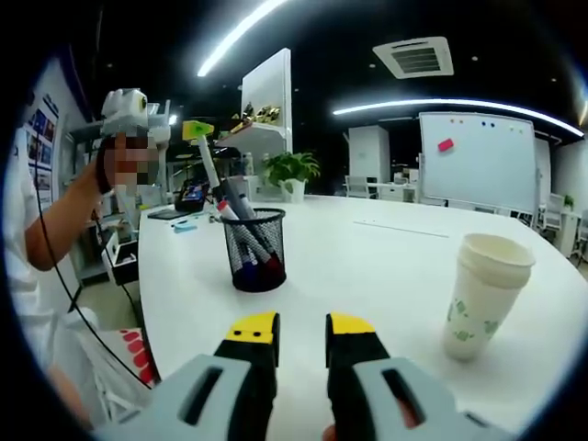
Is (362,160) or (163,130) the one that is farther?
(362,160)

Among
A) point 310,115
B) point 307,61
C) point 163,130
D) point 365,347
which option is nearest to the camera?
point 365,347

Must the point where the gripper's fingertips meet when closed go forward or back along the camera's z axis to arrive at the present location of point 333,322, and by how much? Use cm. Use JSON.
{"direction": "back", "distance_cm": 3.4}

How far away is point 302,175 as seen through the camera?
1.104m

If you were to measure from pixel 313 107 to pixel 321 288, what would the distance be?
4.849m

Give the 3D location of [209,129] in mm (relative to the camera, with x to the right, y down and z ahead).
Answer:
(-133, -132, 234)

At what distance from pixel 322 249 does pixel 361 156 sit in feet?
20.100

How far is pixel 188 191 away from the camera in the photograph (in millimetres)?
1017

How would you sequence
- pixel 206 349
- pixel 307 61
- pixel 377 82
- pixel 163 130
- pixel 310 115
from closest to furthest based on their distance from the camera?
pixel 206 349, pixel 163 130, pixel 307 61, pixel 377 82, pixel 310 115

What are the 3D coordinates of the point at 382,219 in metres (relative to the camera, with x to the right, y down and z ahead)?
(0.275, -0.005, 0.624)

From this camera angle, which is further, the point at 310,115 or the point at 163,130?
the point at 310,115

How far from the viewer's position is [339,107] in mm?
4052

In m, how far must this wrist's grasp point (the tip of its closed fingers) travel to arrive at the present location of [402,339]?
0.101

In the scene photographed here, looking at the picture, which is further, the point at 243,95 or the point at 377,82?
the point at 377,82

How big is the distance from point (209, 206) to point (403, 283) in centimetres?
117.5

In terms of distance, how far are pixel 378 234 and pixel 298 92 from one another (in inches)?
159.37

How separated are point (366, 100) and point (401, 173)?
2.808 metres

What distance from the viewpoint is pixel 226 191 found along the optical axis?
246mm

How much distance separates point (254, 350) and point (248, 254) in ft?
0.549

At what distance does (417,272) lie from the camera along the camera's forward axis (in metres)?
0.259

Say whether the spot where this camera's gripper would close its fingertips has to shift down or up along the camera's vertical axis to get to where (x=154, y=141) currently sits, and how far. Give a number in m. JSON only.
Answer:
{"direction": "up", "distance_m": 0.164}

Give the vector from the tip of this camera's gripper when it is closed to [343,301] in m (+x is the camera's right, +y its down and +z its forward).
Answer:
(0.037, 0.042, 0.085)

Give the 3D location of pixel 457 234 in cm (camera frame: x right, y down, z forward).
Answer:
(43.4, 3.9, 41.0)

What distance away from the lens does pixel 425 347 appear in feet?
0.392

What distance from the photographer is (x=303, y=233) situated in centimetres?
50.6

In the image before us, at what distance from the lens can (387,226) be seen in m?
0.533

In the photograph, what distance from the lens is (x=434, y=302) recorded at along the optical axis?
180mm
